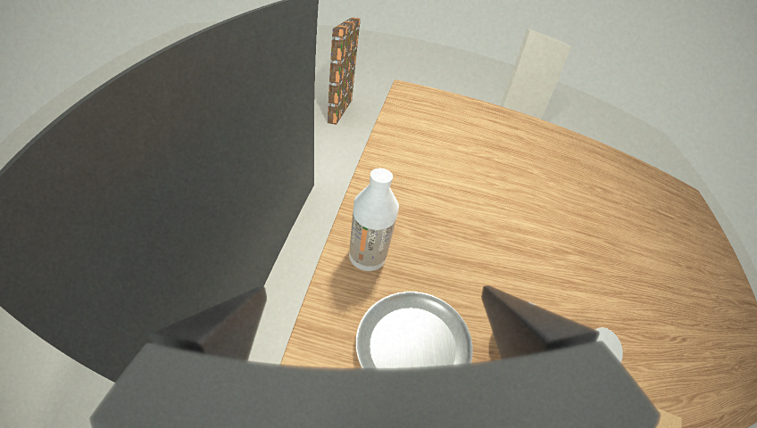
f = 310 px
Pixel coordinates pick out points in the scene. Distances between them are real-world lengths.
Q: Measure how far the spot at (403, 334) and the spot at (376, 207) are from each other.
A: around 0.199 m
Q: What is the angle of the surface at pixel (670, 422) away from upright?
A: around 90 degrees
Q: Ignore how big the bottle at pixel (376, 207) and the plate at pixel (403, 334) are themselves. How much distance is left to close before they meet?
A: around 0.062 m
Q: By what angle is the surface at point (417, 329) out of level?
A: around 0 degrees
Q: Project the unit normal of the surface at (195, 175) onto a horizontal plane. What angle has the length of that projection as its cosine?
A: around 0 degrees
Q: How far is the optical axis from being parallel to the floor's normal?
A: around 44 degrees
